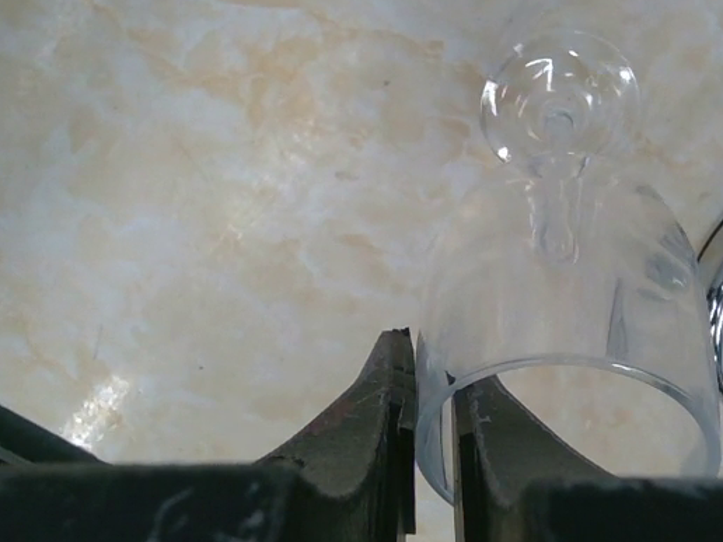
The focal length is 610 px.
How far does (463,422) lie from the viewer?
0.09m

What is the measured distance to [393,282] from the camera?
29.4cm

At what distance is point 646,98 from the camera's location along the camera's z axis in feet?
0.84

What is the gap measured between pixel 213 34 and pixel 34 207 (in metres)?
0.11

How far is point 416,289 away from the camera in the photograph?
11.61 inches

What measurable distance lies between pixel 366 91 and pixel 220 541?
0.809ft

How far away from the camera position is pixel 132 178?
282 millimetres

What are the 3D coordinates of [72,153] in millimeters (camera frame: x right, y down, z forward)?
(-123, -51, 279)

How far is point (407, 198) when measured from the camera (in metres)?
0.28

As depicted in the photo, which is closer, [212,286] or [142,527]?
[142,527]

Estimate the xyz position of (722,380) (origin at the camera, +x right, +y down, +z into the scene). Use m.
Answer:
(0.184, 0.057, 0.288)

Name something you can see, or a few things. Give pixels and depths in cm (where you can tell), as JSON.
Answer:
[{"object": "marbled beige desk", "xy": [66, 128], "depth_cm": 27.5}, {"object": "clear wine glass", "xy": [556, 325]}]

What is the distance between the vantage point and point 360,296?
298 mm

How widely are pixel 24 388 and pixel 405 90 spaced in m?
0.24

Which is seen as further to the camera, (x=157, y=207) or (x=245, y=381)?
(x=245, y=381)

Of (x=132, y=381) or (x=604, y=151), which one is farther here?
(x=132, y=381)

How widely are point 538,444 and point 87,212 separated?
0.26 meters

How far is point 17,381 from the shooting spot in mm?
324
